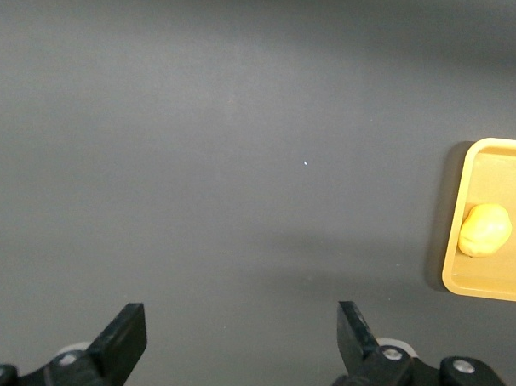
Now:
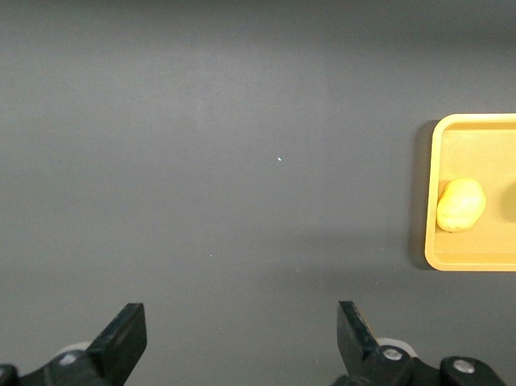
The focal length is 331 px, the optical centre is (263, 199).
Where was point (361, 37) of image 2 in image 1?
[404, 48]
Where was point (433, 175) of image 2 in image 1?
[461, 197]
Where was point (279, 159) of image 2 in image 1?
[305, 163]
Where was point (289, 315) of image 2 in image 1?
[296, 322]
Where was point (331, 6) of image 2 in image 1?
[378, 13]
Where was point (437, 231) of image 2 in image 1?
[457, 254]
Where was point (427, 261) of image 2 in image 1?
[443, 283]
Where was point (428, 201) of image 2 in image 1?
[452, 223]
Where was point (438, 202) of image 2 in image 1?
[463, 225]
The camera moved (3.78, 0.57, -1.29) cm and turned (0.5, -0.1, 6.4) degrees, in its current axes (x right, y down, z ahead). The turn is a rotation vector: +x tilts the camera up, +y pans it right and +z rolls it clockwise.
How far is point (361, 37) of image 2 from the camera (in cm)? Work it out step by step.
Match in image 1: (404, 48)
Lens distortion: small
With the camera's turn undone = (404, 48) rotated by (-0.5, 0.1, -6.4) degrees = (387, 37)
Disparity in x = 387 - 361 = 26 px
Pixels from centre = 387 - 263 = 124 px
Depth = (focal length · move right - pixels from centre · move ahead) / disparity = (331 · 3.78 - 124 · (-1.29)) / 26 = (1251.18 - (-159.96)) / 26 = 1411.14 / 26 = 54.3 cm
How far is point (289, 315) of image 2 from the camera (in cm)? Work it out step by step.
Match in image 1: (296, 322)
Lens distortion: small
With the camera's turn undone = (296, 322) rotated by (-0.5, 0.1, -6.4) degrees = (310, 321)
Disparity in x = 310 - 289 = 21 px
Pixels from centre = 310 - 263 = 47 px
Depth = (focal length · move right - pixels from centre · move ahead) / disparity = (331 · 3.78 - 47 · (-1.29)) / 21 = (1251.18 - (-60.63)) / 21 = 1311.81 / 21 = 62.5 cm
